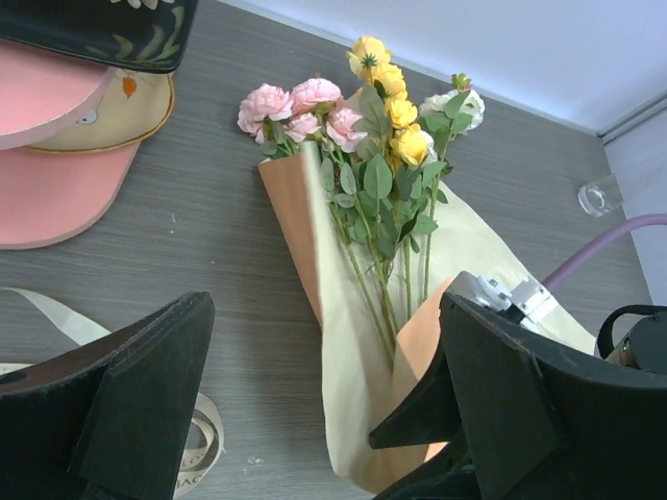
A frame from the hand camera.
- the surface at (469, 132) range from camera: 72.7 centimeters
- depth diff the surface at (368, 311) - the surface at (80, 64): 23.7 centimeters
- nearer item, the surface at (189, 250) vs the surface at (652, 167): The surface at (189, 250)
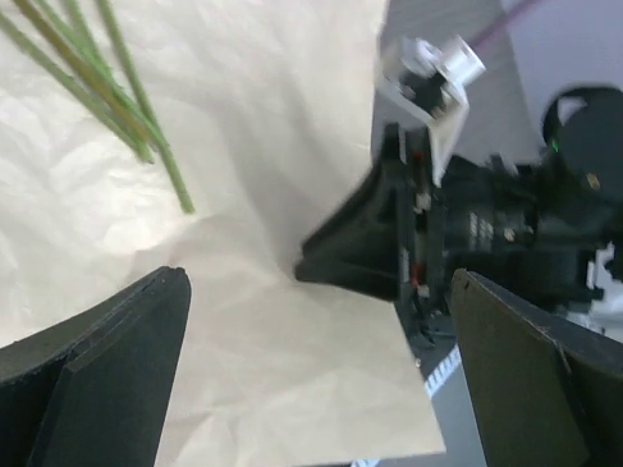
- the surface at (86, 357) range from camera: 8.7 centimeters
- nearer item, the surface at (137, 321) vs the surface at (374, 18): The surface at (137, 321)
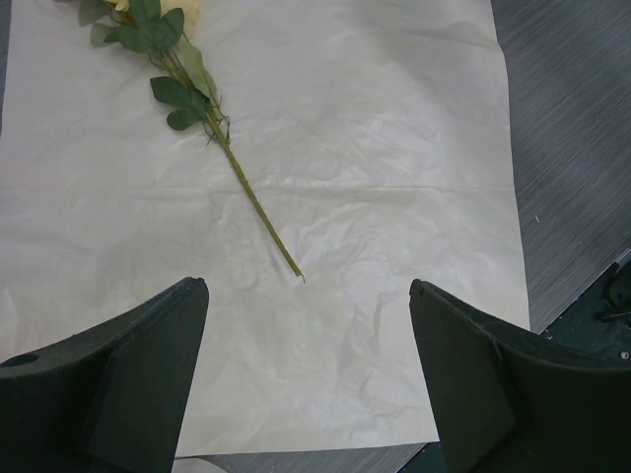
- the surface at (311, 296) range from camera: 40.0 centimeters
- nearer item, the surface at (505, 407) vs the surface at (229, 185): The surface at (505, 407)
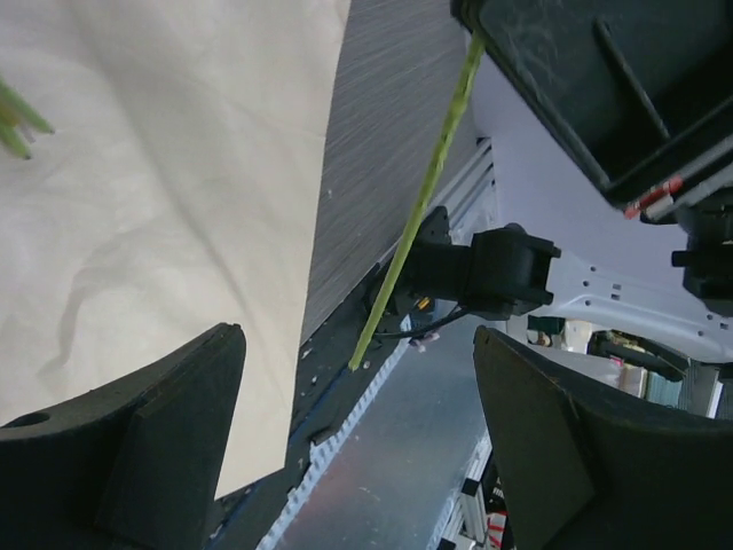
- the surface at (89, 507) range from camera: 6.5 centimeters
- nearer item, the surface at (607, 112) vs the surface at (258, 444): The surface at (607, 112)
